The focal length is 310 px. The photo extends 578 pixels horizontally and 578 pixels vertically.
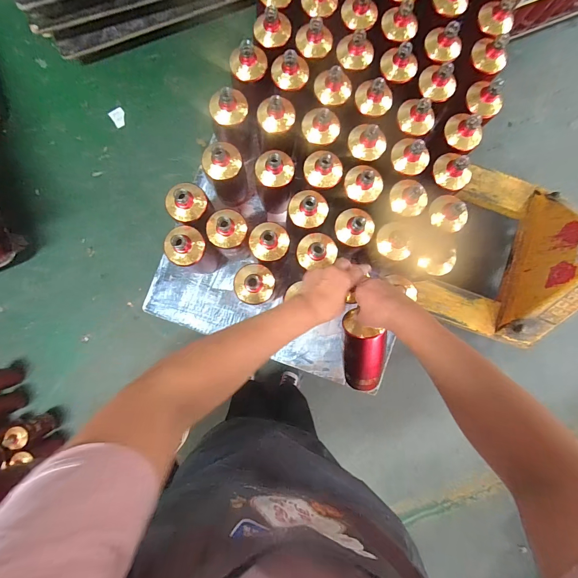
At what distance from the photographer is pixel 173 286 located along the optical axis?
0.742 m

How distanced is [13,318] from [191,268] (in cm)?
110.7

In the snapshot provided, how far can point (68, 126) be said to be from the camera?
134.3cm

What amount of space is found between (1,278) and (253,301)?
4.109 ft

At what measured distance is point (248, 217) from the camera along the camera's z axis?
0.780 m

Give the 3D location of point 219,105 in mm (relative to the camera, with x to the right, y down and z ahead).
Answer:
(-137, -359, 604)

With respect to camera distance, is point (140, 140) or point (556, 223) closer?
point (556, 223)

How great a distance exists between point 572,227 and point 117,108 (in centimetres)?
189.8

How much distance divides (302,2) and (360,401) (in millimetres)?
1333

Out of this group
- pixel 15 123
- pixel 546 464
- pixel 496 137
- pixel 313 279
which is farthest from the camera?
pixel 496 137

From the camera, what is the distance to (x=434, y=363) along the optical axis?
0.347 metres

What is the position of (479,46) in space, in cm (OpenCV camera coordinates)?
(40.0, -50.8, 64.7)

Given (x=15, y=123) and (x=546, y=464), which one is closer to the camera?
(x=546, y=464)

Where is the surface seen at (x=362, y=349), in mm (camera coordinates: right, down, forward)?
(137, 113, 575)

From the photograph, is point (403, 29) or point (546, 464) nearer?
point (546, 464)

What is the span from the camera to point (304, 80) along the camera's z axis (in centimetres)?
62.7

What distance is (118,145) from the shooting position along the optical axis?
1359 mm

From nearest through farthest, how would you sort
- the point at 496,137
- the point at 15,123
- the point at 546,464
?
the point at 546,464 → the point at 15,123 → the point at 496,137

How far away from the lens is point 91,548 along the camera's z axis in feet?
0.549

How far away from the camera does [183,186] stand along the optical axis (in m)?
0.573

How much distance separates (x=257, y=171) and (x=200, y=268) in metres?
0.246

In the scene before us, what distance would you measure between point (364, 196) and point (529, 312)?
985 mm

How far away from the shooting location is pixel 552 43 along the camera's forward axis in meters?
1.612
